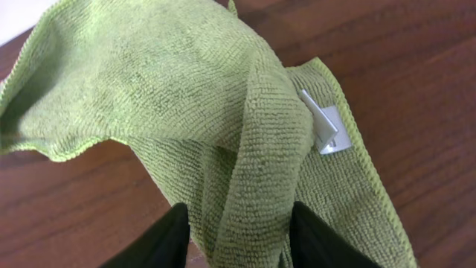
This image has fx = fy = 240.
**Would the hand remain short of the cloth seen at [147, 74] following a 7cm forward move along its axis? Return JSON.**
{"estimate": false}

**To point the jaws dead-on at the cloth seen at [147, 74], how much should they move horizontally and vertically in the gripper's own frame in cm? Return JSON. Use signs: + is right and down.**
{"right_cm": -4, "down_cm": -5}

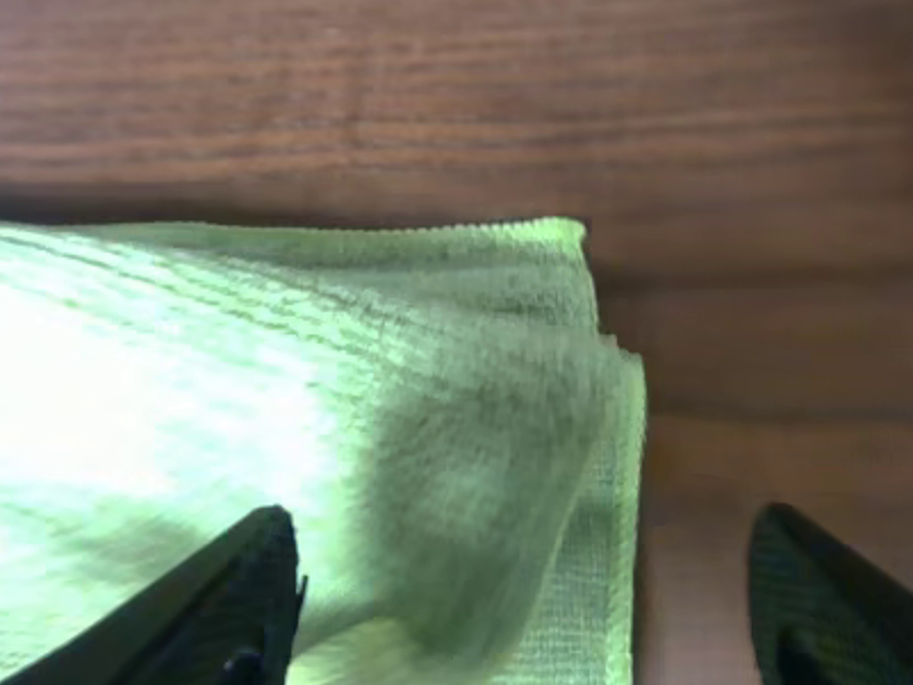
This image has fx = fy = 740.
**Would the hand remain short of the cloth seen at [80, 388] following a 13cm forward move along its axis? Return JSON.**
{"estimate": false}

